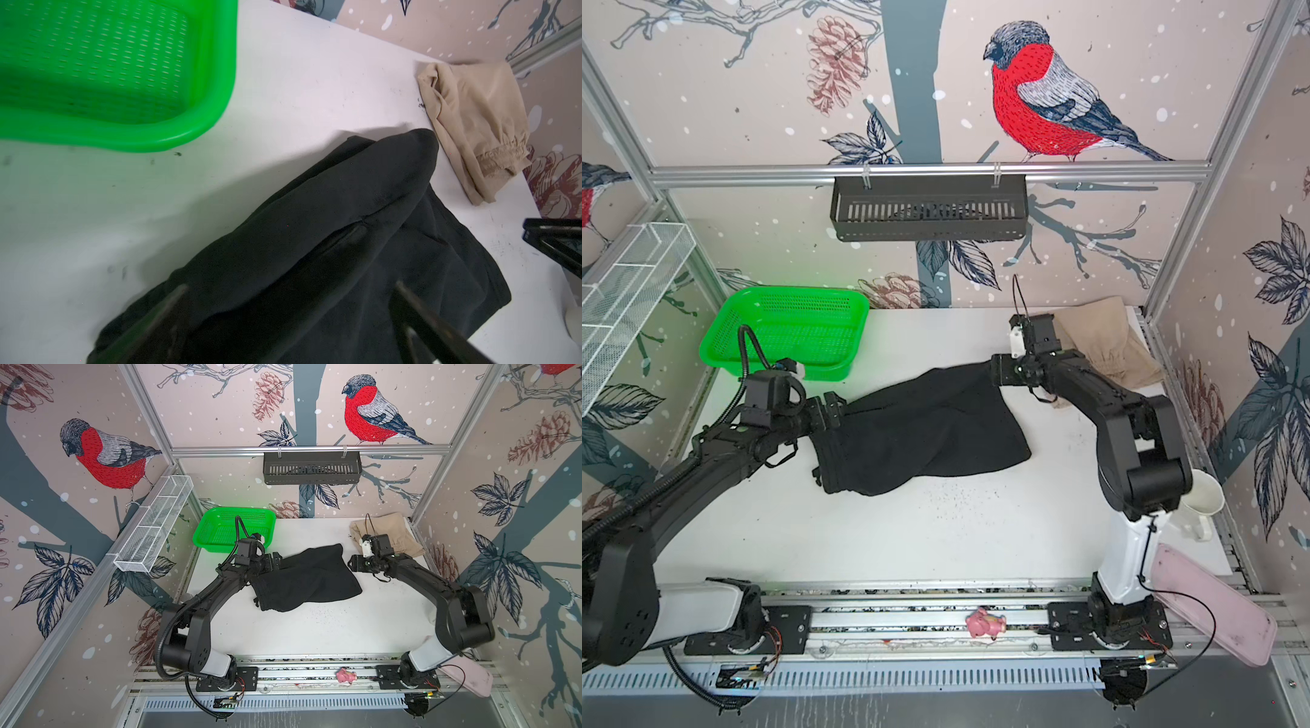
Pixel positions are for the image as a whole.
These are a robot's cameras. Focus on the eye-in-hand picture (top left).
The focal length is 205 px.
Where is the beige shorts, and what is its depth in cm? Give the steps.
Pixel: (471, 120)
Endpoints: (457, 65), (508, 181)
Size in the image = sqrt((508 - 457)**2 + (181 - 65)**2) = 127 px
Real size ~ 26.6 cm
Depth = focal length * real size / size in the image = 205 * 26.6 / 127 = 42.9 cm
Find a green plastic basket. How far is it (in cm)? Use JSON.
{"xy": [94, 79], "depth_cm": 20.1}
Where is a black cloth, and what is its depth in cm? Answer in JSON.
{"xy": [314, 246], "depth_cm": 18.8}
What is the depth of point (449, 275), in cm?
24.6
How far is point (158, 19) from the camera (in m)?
0.244
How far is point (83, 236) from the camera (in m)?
0.169
